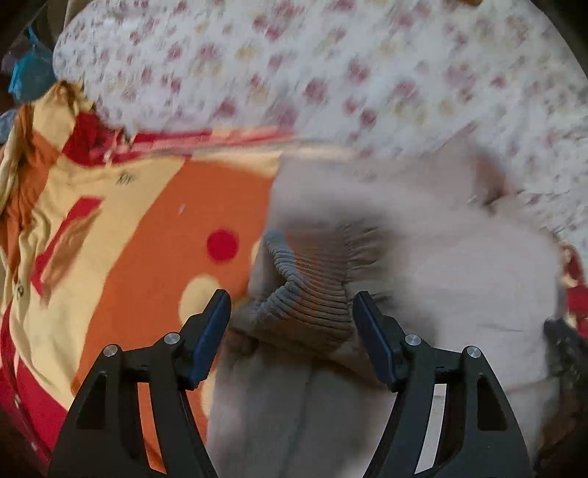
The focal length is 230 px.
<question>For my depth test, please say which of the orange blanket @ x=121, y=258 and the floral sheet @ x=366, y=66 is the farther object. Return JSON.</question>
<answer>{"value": "floral sheet"}</answer>
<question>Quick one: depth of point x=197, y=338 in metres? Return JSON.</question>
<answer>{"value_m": 0.075}</answer>
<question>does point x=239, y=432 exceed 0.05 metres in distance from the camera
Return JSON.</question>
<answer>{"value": true}</answer>
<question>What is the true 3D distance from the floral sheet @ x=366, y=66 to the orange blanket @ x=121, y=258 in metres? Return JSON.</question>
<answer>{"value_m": 0.328}</answer>
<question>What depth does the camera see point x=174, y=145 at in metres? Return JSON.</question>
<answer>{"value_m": 0.257}</answer>
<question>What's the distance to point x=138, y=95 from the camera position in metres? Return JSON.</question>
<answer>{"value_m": 0.241}</answer>
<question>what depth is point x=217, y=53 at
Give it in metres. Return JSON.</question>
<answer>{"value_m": 0.211}</answer>
